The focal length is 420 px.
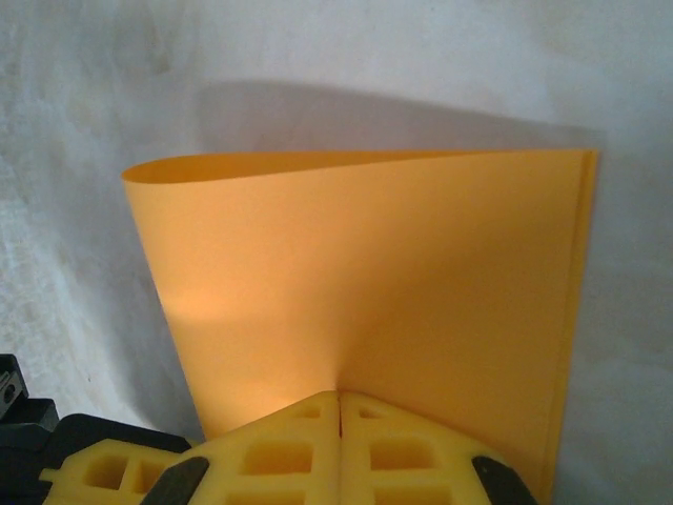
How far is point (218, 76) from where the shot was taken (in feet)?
0.331

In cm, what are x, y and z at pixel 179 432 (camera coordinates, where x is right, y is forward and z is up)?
(-6.1, 16.0, -6.8)

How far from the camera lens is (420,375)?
7.5 cm

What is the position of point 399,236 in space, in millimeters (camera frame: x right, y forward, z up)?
(10, 68, 3)

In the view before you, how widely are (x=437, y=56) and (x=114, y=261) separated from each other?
0.153 metres

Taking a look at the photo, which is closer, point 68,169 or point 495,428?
point 495,428

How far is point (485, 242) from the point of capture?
0.202 feet

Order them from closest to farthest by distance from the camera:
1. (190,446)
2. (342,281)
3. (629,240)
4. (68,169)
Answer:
(629,240)
(342,281)
(190,446)
(68,169)

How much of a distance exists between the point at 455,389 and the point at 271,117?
0.221ft

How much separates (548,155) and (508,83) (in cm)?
1.2

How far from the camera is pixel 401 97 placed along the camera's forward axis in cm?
7.0

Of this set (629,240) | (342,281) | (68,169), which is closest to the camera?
(629,240)

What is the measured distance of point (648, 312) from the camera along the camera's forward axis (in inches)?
2.09

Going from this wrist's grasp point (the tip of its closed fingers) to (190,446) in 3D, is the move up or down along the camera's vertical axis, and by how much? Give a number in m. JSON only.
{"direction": "down", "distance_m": 0.026}

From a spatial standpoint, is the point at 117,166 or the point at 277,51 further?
the point at 117,166

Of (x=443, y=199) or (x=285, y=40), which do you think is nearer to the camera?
(x=443, y=199)

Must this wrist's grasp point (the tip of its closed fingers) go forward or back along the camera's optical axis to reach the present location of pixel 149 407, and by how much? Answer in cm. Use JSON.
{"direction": "forward", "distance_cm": 8.2}

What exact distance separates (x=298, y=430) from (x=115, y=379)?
164 millimetres

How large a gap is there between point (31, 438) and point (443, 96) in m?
0.137

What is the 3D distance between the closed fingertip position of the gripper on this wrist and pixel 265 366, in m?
0.020

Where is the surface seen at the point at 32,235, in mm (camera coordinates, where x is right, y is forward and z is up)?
(-183, 245, 13)

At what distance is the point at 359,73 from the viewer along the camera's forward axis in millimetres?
74

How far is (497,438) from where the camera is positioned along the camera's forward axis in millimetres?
69

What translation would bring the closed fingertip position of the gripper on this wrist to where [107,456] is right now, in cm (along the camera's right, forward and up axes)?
(-6.8, 2.6, -2.3)

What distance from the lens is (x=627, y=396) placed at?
5.7 cm

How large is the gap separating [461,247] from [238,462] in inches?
1.87

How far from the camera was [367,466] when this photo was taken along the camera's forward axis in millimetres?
62
